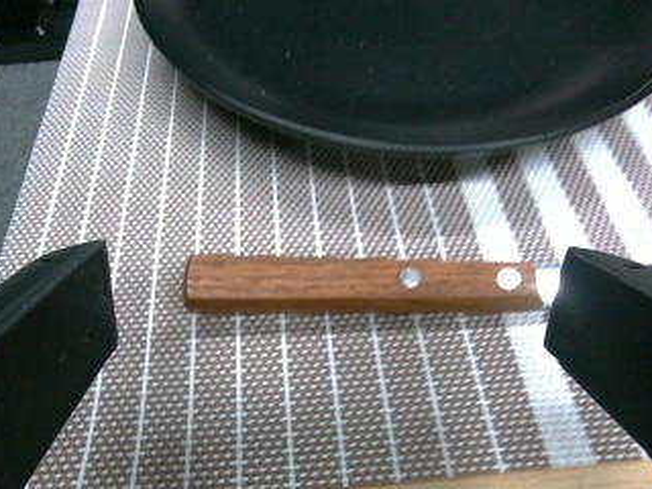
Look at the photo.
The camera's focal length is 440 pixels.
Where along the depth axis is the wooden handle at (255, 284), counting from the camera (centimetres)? 12cm
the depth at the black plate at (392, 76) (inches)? 7in
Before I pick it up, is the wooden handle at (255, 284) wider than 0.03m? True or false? false
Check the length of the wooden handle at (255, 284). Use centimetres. 10cm
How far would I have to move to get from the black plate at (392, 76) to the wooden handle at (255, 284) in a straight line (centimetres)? 10cm
